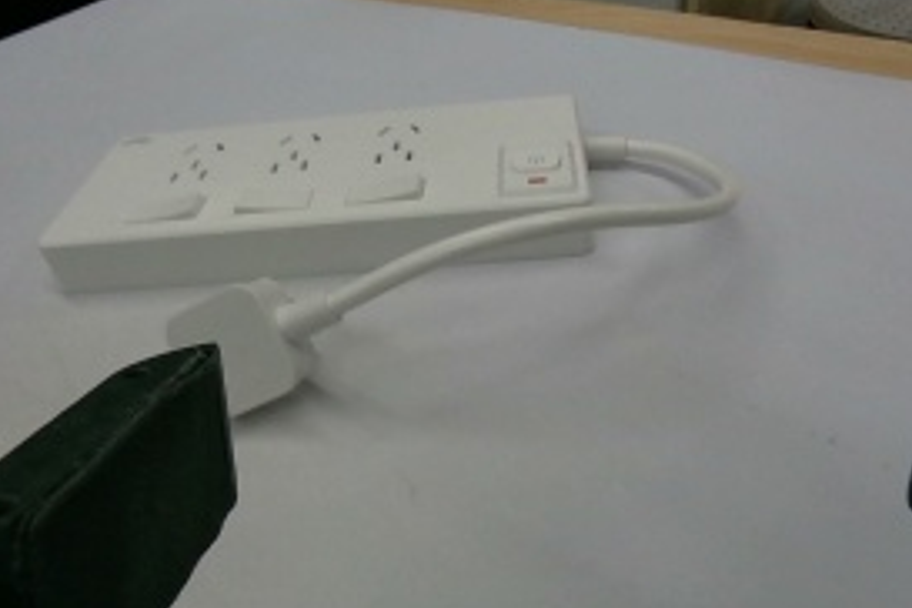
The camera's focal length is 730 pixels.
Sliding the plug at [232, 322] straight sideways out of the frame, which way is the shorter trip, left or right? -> Left.
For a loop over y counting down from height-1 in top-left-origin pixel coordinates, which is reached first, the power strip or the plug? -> The plug.
